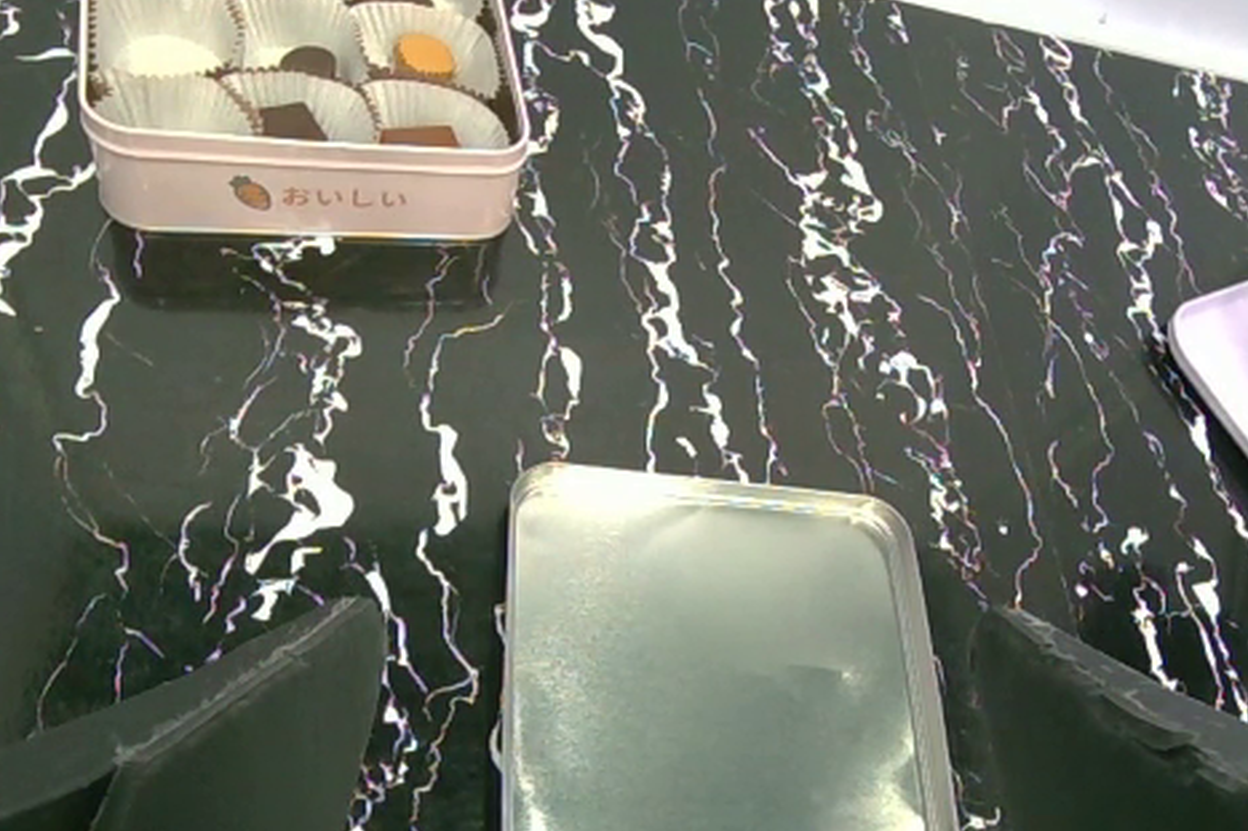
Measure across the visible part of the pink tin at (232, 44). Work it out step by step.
True size ≈ 18.8 cm
Edge pixels: (81, 41), (511, 52)
Size in pixels = √((511 − 81)² + (52 − 41)²) = 430 px
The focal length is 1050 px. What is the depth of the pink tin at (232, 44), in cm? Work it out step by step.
Distance = focal length × true size / size in pixels = 1050 × 18.8 / 430 = 45.9 cm
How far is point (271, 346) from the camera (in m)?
0.442
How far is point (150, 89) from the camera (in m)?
0.441
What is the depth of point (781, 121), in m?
0.616
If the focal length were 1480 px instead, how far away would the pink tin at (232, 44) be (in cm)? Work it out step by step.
Distance = focal length × true size / size in pixels = 1480 × 18.8 / 430 = 64.7 cm
